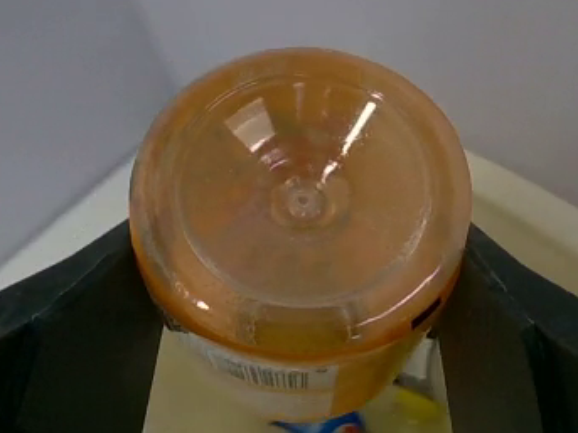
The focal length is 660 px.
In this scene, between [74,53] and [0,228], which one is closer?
[74,53]

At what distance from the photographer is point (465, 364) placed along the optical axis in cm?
11.3

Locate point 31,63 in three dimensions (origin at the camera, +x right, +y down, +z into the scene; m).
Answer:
(-0.220, -0.131, 0.563)

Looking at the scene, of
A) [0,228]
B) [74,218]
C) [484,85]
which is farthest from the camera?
[74,218]

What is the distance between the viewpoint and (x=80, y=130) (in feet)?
2.10

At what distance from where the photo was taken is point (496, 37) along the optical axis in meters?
0.33

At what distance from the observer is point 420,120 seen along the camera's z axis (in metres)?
0.12

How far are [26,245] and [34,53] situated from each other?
0.20m

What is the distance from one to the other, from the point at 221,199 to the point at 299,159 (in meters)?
0.02

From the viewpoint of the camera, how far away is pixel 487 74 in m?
0.35

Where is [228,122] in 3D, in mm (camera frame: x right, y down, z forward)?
(-11, -18, 122)

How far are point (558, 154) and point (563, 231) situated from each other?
0.257ft

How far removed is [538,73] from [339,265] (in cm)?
25.6

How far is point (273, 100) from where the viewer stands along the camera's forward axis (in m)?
0.12

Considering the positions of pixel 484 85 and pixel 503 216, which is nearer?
pixel 503 216

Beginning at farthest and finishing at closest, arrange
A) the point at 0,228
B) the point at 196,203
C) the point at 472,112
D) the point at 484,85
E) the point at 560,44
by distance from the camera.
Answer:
1. the point at 0,228
2. the point at 472,112
3. the point at 484,85
4. the point at 560,44
5. the point at 196,203

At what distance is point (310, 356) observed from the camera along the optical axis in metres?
0.10

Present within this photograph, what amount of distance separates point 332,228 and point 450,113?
1.006 ft

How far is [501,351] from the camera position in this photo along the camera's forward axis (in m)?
0.09

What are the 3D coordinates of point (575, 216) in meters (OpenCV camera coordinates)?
(0.129, 0.000, 0.292)

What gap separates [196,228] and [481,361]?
0.165ft

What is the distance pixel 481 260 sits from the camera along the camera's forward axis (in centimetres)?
10.9

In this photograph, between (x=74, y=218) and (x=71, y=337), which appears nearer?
(x=71, y=337)
